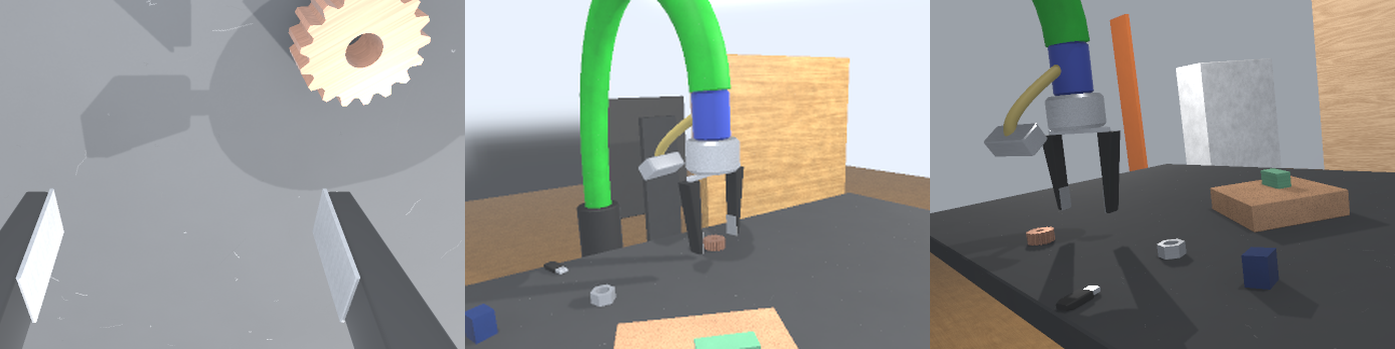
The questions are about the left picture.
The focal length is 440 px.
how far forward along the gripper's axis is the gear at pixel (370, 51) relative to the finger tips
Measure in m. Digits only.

0.024

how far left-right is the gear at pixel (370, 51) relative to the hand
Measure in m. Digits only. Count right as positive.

0.052

